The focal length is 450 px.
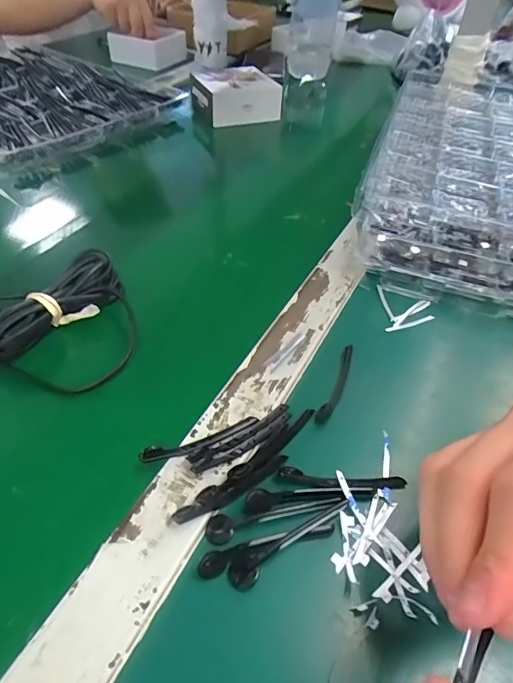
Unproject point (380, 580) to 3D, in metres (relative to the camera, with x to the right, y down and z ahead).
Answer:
(0.062, 0.120, 0.226)

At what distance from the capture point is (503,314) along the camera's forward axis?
1.227 feet

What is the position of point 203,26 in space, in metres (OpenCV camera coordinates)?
(-0.095, -0.571, 0.815)

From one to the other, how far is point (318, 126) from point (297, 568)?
888mm

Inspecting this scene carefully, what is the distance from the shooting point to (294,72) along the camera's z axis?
85.6cm

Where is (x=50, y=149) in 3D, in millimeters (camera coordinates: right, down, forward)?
(-249, -232, 544)

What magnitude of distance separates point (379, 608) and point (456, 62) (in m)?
0.730

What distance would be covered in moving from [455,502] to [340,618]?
9.0 centimetres

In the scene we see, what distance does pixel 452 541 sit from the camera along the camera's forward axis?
0.169 meters

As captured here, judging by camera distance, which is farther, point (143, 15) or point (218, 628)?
point (143, 15)

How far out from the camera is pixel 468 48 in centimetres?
63.6

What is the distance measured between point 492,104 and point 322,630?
2.189ft

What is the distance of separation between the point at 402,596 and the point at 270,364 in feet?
0.529

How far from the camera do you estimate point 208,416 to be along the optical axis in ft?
0.946

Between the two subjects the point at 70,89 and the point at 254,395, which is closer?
the point at 254,395

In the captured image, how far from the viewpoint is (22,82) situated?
0.679m

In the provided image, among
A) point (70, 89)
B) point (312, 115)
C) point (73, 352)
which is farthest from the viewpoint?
point (312, 115)

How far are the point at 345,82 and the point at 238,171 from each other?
47.2cm

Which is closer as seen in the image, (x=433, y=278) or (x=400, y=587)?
(x=400, y=587)

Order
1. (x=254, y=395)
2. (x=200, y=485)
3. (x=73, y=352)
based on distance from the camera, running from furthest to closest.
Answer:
(x=73, y=352)
(x=254, y=395)
(x=200, y=485)

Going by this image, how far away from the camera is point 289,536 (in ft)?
0.774

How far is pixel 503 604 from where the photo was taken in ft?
0.481

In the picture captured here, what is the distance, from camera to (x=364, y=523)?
0.243 metres
